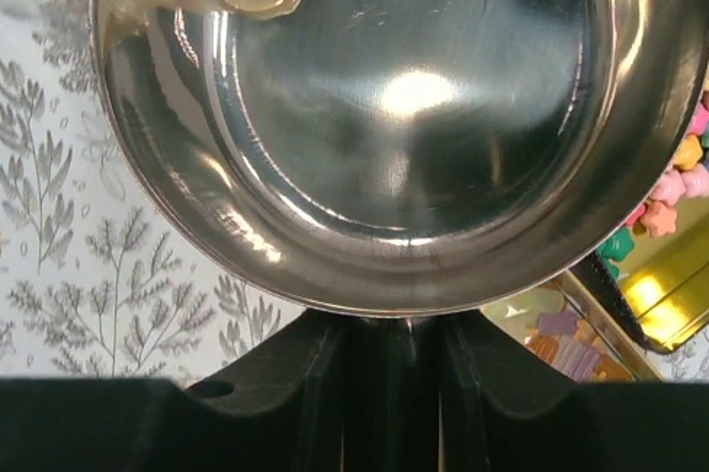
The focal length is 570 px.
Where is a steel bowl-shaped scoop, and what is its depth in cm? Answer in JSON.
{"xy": [417, 144], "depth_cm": 13.3}
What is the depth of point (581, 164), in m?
0.128
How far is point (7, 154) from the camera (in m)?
0.295
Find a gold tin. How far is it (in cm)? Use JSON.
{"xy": [682, 276], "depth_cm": 38.8}
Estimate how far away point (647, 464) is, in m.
0.031
